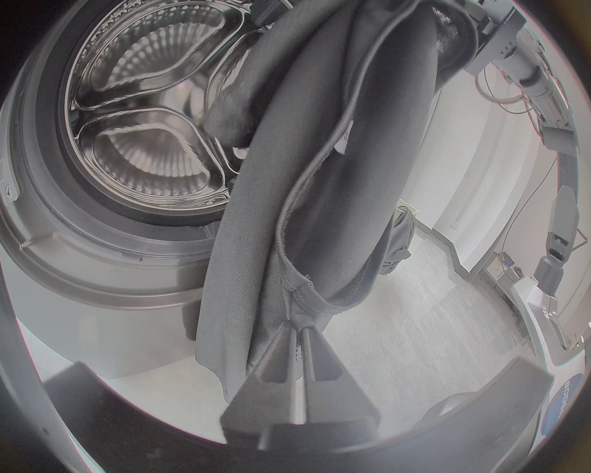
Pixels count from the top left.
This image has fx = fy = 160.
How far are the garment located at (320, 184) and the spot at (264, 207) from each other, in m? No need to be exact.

0.03

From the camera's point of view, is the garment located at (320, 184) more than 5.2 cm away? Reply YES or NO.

YES

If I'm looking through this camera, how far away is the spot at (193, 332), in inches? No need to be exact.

8

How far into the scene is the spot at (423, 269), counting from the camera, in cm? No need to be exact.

97

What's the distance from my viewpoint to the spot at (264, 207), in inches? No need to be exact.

3

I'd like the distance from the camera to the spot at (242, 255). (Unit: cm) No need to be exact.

8

